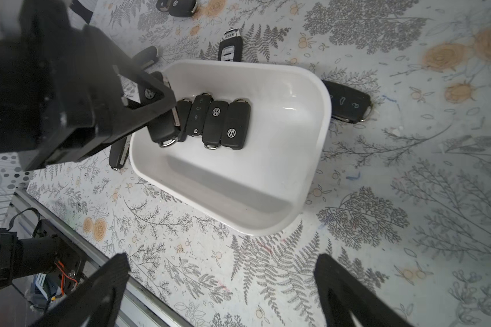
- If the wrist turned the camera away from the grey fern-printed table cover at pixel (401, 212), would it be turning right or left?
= left
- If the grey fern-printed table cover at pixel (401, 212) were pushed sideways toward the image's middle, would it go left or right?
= left
